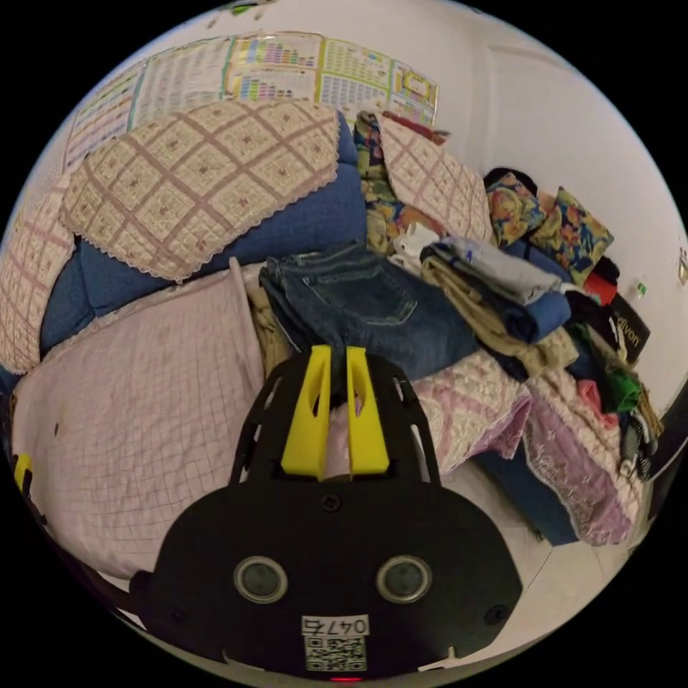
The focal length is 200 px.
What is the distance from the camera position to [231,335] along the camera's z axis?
17.27 inches

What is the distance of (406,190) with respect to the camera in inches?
32.35

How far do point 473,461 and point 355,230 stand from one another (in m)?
1.43

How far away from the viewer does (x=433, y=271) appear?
0.55 m

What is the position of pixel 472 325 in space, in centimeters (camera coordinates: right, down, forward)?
(34.2, -6.0, 48.1)

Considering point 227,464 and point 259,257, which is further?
point 259,257

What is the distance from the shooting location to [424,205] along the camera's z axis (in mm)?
873

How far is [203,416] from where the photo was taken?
29.1cm

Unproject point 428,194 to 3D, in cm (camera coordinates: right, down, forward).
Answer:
(45.5, -84.9, 87.2)

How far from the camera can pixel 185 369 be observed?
0.35 metres

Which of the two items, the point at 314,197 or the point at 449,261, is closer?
the point at 449,261

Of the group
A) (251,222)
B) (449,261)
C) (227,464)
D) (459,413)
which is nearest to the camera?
(227,464)

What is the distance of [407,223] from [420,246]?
0.446 feet

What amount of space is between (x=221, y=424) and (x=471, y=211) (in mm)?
1756

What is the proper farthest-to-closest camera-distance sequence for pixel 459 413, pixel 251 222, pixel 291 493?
pixel 251 222 > pixel 459 413 > pixel 291 493

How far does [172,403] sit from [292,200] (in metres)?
0.74

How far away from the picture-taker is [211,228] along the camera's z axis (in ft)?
1.71

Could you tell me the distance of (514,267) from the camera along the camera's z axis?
35.8cm

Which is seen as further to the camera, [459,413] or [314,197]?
[314,197]

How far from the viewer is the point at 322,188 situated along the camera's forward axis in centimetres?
66.1

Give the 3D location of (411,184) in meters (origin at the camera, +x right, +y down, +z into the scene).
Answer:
(0.340, -0.856, 0.821)

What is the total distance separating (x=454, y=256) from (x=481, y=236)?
3.754 ft

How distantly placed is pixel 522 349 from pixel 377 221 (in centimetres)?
84.3
